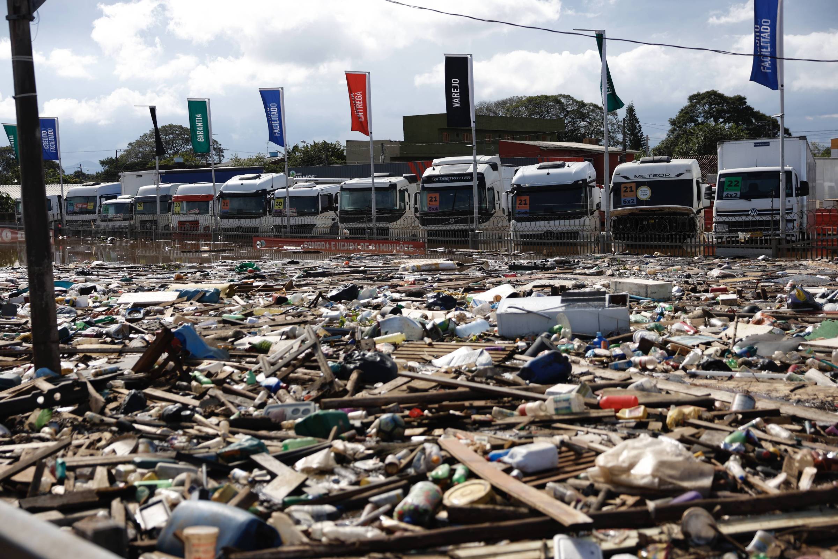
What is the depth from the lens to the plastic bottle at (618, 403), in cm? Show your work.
Edges: (598, 403), (638, 402)
Real span across the view ≈ 28.0 cm
Span in pixels = √((638 - 598)² + (403 - 402)²) = 40 px
Focal length ≈ 730 px
Depth = focal length × real span / span in pixels = 730 × 28.0 / 40 = 511.0 cm
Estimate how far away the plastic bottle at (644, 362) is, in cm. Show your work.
Edges: (630, 359), (658, 362)
Real span across the view ≈ 25.3 cm
Span in pixels = √((658 - 630)² + (362 - 359)²) = 28 px
Depth = focal length × real span / span in pixels = 730 × 25.3 / 28 = 659.6 cm
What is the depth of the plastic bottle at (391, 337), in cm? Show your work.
Edges: (374, 342), (405, 336)
Real span across the view ≈ 34.4 cm
Span in pixels = √((405 - 374)² + (342 - 336)²) = 32 px
Depth = focal length × real span / span in pixels = 730 × 34.4 / 32 = 784.8 cm
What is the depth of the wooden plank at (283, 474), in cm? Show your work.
Edges: (250, 456), (301, 483)
Real span across the view ≈ 31.1 cm
Span in pixels = √((301 - 250)² + (483 - 456)²) = 58 px
Depth = focal length × real span / span in pixels = 730 × 31.1 / 58 = 391.4 cm
